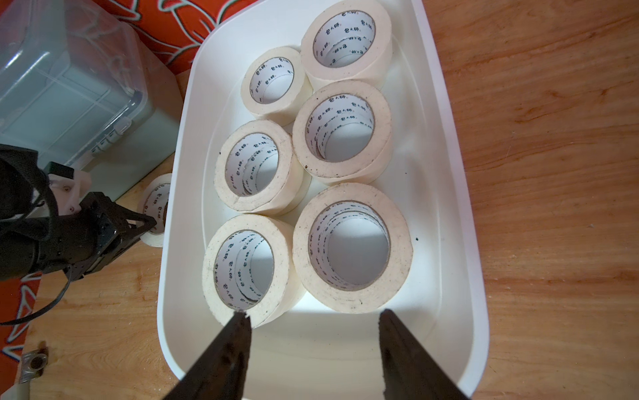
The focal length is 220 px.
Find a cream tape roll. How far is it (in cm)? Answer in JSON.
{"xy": [347, 42], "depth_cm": 33.7}
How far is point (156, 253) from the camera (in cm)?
40.2
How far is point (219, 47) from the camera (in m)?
0.37
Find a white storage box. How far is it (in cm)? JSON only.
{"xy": [316, 350], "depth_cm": 27.3}
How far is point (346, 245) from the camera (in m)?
0.29
